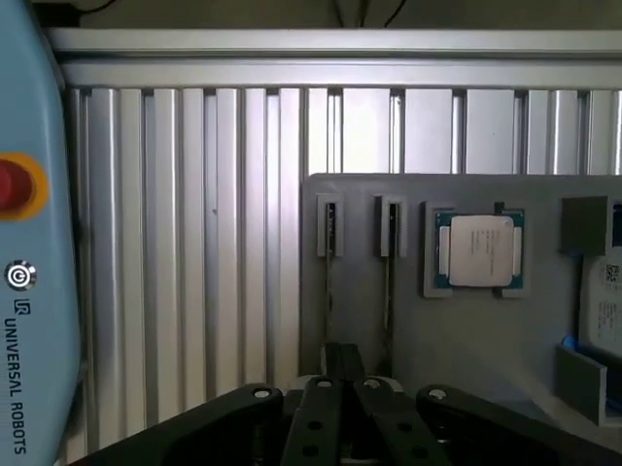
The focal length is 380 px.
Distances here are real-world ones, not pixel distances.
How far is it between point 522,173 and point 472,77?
70mm

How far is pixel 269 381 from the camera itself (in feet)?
0.830

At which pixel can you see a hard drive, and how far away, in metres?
(604,301), 0.213 metres

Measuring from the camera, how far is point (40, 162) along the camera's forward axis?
0.208m

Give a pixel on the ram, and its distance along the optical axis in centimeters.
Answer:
(328,287), 21.8 centimeters

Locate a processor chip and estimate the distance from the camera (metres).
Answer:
(478, 250), 0.225 metres

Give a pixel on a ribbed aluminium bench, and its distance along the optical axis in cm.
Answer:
(193, 243), 24.8 cm

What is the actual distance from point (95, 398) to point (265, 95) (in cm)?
23.0

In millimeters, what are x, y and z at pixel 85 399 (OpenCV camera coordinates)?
(-149, 108, 251)

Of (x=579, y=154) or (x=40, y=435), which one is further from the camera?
(x=579, y=154)

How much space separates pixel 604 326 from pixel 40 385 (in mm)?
322

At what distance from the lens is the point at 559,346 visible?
23.9 cm

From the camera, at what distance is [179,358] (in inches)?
9.84

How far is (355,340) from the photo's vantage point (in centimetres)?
24.1

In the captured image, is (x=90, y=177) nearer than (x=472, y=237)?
No

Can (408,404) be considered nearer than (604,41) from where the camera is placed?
Yes

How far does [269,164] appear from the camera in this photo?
24.7 cm

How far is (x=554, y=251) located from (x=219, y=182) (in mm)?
217

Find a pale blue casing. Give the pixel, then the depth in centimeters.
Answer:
(30, 291), 21.2 centimeters

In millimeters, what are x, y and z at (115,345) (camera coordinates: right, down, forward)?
(-128, 71, 250)

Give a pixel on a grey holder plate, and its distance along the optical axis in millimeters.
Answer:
[408,330], 241 millimeters

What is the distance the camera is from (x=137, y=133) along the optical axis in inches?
9.67

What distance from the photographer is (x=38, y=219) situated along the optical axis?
0.210 meters
